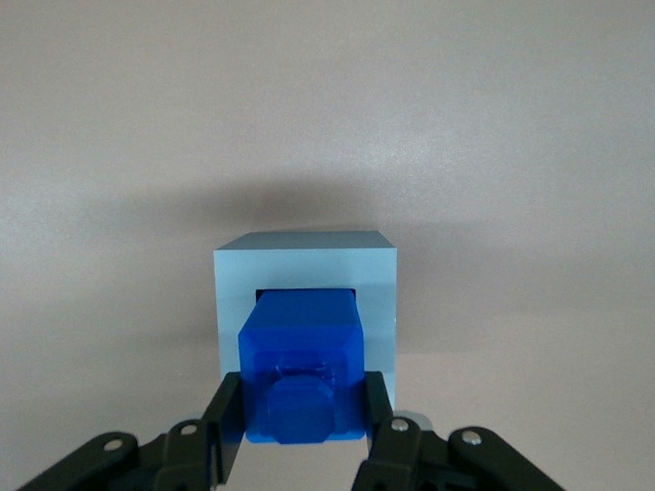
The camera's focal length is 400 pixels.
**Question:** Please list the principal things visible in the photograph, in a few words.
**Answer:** Dark blue block, light blue block, black gripper fingers

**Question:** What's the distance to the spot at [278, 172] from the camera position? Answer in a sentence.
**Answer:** Seen from the camera, the spot at [278, 172] lies at a depth of 26.6 cm.

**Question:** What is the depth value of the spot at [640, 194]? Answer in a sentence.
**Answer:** The spot at [640, 194] has a depth from the camera of 26.8 cm.

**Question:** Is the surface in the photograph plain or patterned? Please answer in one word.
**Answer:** Plain

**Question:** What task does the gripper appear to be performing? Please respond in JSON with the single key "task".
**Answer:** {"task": "inserting a dark blue block into, or removing it from, an opening in a light blue block"}

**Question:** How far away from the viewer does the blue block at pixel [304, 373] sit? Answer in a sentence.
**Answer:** The blue block at pixel [304, 373] is at a depth of 13.5 cm.

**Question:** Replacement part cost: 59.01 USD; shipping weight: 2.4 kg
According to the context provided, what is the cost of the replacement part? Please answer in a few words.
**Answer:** 59.01 USD

